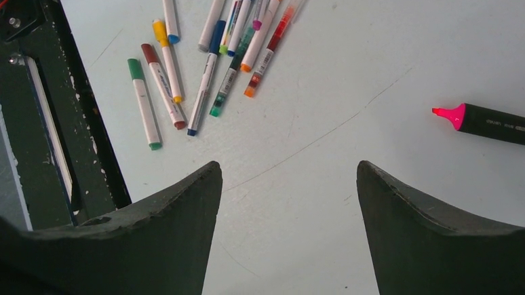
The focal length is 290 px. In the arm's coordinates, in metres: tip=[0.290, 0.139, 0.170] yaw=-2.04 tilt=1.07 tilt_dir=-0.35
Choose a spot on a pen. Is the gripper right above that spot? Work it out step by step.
Pen: at (289, 15)
Going straight down, the gripper lands at: (322, 176)
Error right in the image ≈ -0.031 m
Error up in the image ≈ 0.181 m
Image right, in the arm's axes = (cos(yaw), sin(yaw)) = (cos(-2.04), sin(-2.04)) = (-0.452, -0.892)
Image up, in the arm's axes = (-sin(yaw), cos(yaw)) = (0.892, -0.452)
Move = error right × image right + error up × image up = -0.031 × (-0.452, -0.892) + 0.181 × (0.892, -0.452) = (0.175, -0.054) m
New position = tip + move = (0.290, 0.139) + (0.175, -0.054) = (0.465, 0.085) m
Length of the move = √(0.175² + (-0.054)²) = 0.183 m
Lined up (within 0.02 m)? 0.183 ≥ 0.02, so no
